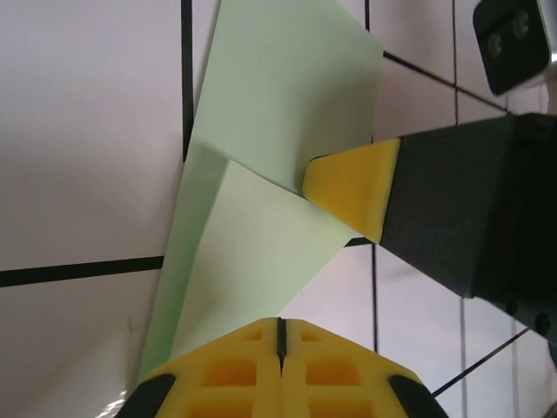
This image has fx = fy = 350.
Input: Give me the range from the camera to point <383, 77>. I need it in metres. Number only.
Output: 0.186
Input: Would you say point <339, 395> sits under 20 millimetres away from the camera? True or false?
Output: False
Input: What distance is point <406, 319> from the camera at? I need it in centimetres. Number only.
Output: 19.4
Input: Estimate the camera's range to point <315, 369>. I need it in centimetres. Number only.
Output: 7.2
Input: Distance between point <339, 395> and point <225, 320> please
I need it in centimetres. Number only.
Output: 7.0
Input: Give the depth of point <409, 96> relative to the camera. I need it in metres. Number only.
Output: 0.202
